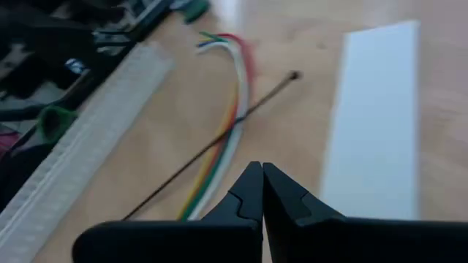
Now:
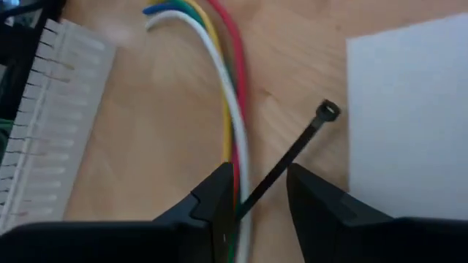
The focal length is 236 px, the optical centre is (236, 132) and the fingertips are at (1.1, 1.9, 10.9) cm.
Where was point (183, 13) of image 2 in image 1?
[224, 43]
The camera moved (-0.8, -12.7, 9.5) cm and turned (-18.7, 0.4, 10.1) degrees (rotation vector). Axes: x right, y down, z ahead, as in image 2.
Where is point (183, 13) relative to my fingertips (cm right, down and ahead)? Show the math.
In image 1: (224, 43)
Lens distortion: small
Corrected for the turn = (224, 43) rotated by (18.7, -0.4, -10.1) degrees = (193, -56)
Disparity in y = -56 - 13 = -69 px
Pixels from centre = -56 - 132 = -188 px
Depth = (focal length * move down - pixels from centre * move ahead) / disparity = (236 * (-12.7) - (-188) * 9.5) / (-69) = (-2997.2 - (-1786)) / (-69) = -1211.2 / (-69) = 17.6 cm
Right of the camera = (x - centre x) * depth / focal length = (183 - 236) * 17.6 / 236 = -4.0 cm
Down from the camera = (y - centre y) * depth / focal length = (13 - 132) * 17.6 / 236 = -8.9 cm
Offset = (right, down, depth) - fingertips = (-4.0, -8.9, 17.6) - (1.1, 1.9, 10.9) = (-5.1, -10.8, 6.7) cm
Between the fingers? no
